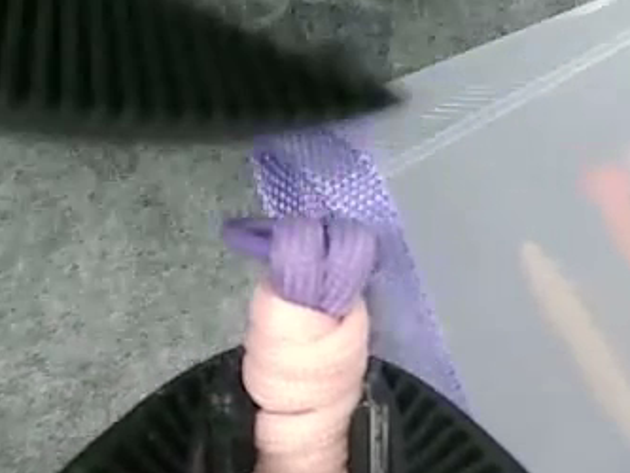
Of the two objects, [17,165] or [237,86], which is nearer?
[237,86]

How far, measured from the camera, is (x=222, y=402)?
11.7 cm

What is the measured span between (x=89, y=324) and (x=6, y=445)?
0.04m

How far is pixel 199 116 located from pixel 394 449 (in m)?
0.05

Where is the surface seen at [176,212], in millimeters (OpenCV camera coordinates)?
(-37, -6, 232)

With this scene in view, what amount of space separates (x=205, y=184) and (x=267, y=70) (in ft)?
0.40

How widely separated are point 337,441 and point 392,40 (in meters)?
0.14

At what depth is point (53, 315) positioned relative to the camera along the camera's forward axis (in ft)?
0.76

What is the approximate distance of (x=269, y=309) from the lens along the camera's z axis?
0.11 meters

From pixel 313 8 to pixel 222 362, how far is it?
133mm

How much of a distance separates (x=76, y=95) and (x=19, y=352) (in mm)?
152

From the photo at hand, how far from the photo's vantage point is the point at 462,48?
0.24 metres

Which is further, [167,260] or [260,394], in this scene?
[167,260]

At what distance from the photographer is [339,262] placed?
0.355ft

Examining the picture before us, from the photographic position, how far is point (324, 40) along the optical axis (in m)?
0.23

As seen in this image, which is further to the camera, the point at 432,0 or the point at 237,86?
the point at 432,0

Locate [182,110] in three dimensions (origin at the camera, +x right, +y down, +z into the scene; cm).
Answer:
(-1.6, -1.5, 10.3)

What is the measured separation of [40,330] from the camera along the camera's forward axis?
0.23 metres

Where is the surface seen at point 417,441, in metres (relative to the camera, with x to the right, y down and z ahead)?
(0.013, 0.027, 0.110)

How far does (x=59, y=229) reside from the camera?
228mm

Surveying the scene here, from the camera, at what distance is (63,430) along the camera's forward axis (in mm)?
234
